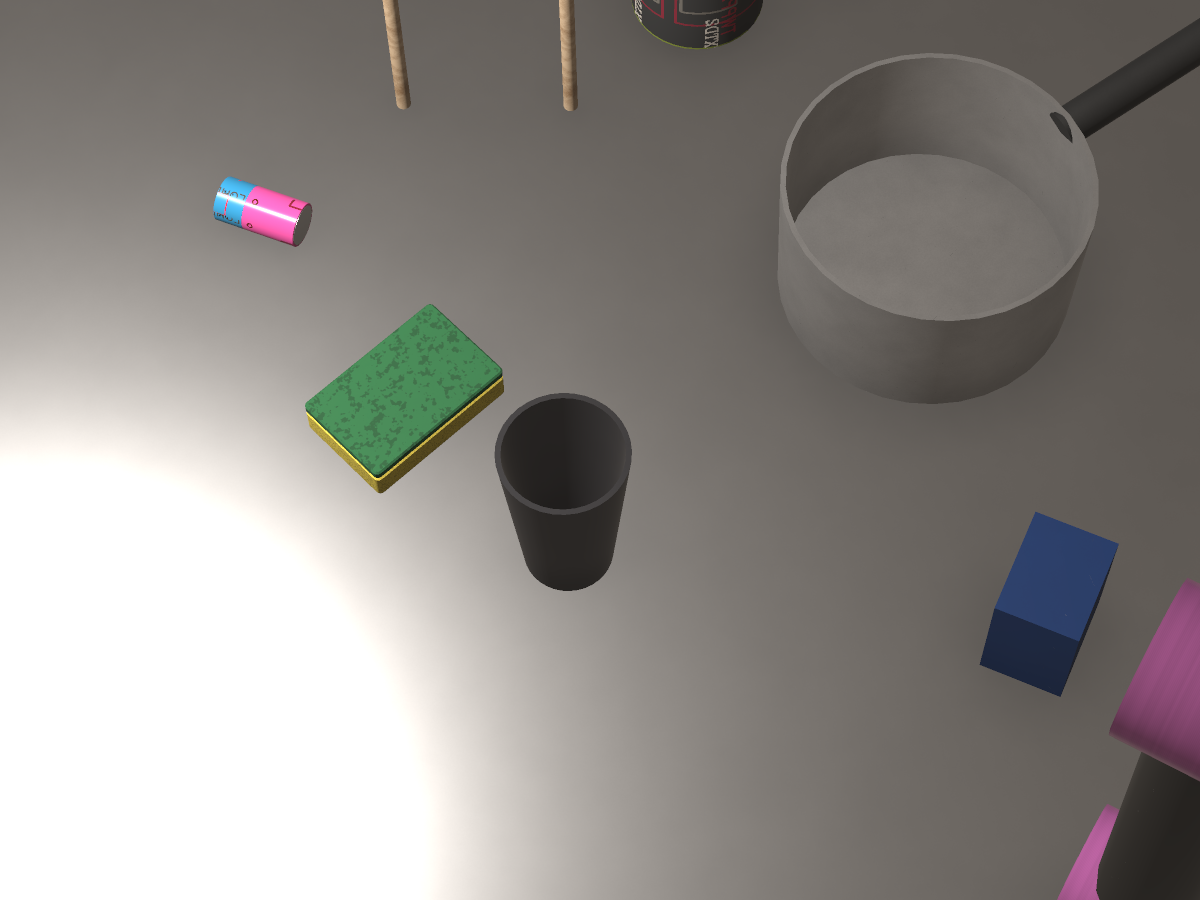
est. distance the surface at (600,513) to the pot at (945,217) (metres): 0.3
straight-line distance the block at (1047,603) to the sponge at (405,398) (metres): 0.4
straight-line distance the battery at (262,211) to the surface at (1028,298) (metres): 0.4
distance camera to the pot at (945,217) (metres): 1.6
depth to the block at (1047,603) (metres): 1.4
